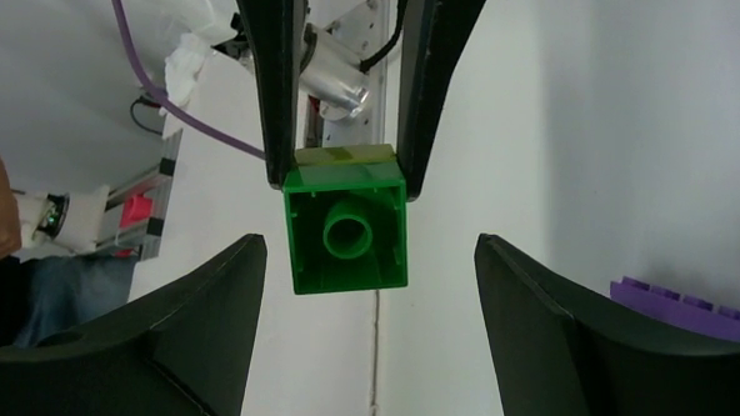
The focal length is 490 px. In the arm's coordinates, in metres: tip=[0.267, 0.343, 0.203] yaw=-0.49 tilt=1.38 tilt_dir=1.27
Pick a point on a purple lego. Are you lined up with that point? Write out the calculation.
Purple lego: at (693, 314)
Where the gripper would land if it went straight down: (369, 247)
Offset right in the image ≈ 0.044 m
Offset up in the image ≈ -0.004 m
Image right, in the arm's axes = (cos(yaw), sin(yaw)) = (cos(-0.49), sin(-0.49)) = (0.882, -0.471)
Image up, in the arm's axes = (-sin(yaw), cos(yaw)) = (0.471, 0.882)
Move = offset right × image right + offset up × image up = 0.044 × (0.882, -0.471) + (-0.004) × (0.471, 0.882) = (0.037, -0.024) m
New position = tip + move = (0.267, 0.343) + (0.037, -0.024) = (0.304, 0.319) m
Length of the move = √(0.037² + (-0.024)²) = 0.044 m
Lined up (within 0.02 m)? 0.044 ≥ 0.02, so no
